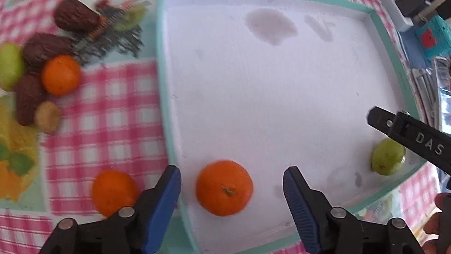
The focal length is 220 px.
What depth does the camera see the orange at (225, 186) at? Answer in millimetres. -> about 128 mm
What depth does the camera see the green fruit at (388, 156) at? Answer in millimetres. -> about 172 mm
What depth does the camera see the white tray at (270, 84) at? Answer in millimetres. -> about 192 mm
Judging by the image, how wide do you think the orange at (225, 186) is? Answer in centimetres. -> about 3.7 cm
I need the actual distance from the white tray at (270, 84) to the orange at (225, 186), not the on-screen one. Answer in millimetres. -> about 103 mm
